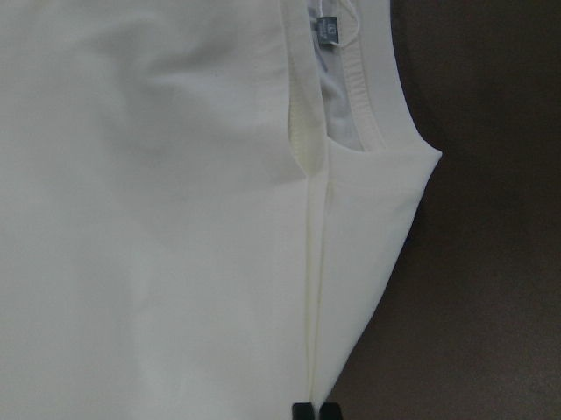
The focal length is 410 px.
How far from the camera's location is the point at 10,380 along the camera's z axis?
26.7 centimetres

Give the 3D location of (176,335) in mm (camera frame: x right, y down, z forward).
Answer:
(-63, 76, 244)

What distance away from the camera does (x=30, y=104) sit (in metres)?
0.272

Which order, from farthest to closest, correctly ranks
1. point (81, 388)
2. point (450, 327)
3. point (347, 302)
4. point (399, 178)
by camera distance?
point (81, 388)
point (450, 327)
point (399, 178)
point (347, 302)

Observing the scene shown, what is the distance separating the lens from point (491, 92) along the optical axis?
22.2 centimetres

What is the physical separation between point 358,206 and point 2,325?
245 mm

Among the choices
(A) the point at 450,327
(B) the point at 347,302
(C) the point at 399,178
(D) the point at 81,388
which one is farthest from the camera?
(D) the point at 81,388

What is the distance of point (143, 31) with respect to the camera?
0.256m

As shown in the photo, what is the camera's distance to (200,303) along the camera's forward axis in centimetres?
24.0

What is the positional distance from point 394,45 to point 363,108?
0.134ft

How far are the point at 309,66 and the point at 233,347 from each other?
6.54 inches

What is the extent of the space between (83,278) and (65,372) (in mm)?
63

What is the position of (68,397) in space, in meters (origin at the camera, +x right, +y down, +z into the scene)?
(-0.138, 0.123, 0.261)

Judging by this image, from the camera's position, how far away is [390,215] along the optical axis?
0.685 feet

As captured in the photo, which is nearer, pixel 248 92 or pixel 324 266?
pixel 324 266

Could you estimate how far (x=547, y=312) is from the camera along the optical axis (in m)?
0.224

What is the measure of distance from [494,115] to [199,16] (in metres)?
0.182

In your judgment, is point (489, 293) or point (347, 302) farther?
point (489, 293)

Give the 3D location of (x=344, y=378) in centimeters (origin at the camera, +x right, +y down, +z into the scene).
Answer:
(3.8, 10.5, 24.9)

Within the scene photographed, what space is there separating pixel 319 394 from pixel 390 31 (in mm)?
192

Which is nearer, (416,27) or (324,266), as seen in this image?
(324,266)

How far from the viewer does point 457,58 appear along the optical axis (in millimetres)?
224

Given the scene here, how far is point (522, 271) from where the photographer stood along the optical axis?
224 millimetres
